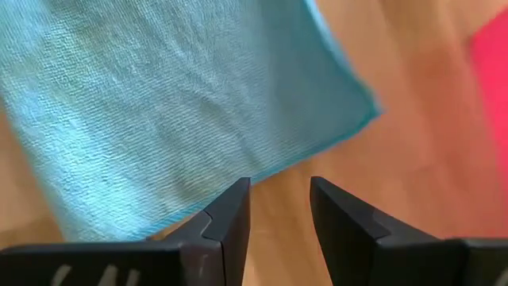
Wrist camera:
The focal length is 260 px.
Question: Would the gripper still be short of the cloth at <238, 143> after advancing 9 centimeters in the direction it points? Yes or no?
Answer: no

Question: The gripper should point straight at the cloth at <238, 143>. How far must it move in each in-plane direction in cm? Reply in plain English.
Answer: For a straight-on approach to the cloth at <238, 143>, shift the end effector 2 centimeters left and 0 centimeters up.

